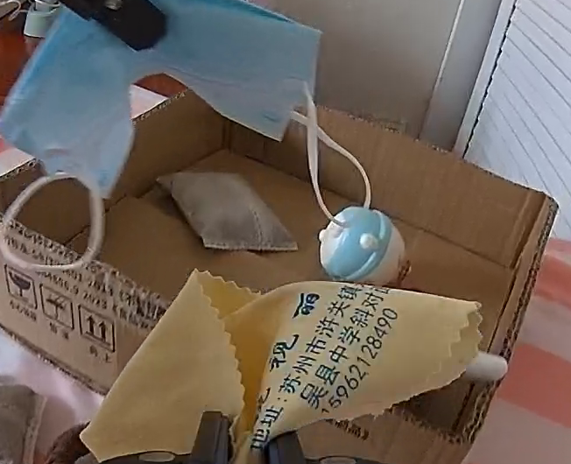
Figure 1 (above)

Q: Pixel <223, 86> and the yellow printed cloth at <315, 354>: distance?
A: 6.2 in
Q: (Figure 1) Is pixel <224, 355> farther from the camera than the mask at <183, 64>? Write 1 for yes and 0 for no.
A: 0
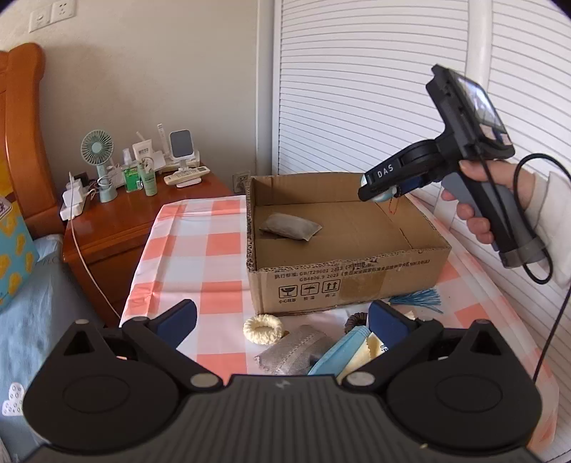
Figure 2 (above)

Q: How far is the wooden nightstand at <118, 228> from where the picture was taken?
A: 21.5 in
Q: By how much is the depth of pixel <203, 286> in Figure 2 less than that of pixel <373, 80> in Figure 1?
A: 29.6 in
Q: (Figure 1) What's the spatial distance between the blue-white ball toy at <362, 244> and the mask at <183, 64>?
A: 5.9 in
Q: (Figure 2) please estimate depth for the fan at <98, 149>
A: 23.0 in
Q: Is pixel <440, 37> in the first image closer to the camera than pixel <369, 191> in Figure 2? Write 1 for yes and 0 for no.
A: 0
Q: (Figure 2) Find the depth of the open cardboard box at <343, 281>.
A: 11.3 in
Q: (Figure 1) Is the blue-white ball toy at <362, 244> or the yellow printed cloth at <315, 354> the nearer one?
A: The yellow printed cloth
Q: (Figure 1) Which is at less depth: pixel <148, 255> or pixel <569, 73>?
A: Pixel <148, 255>
